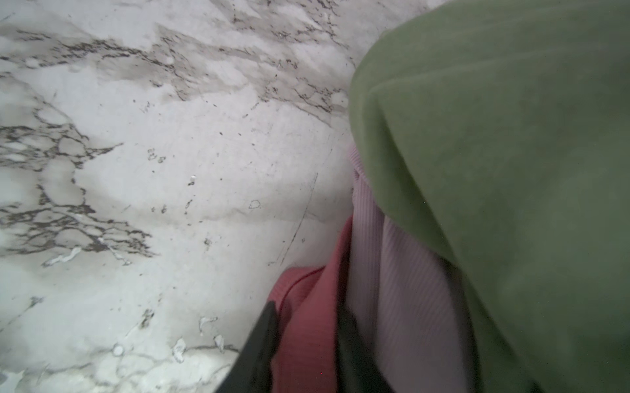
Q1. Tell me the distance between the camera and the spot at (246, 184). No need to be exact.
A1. 5 in

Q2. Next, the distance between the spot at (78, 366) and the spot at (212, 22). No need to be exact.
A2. 7 in

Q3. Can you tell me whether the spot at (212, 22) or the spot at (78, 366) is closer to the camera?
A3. the spot at (78, 366)

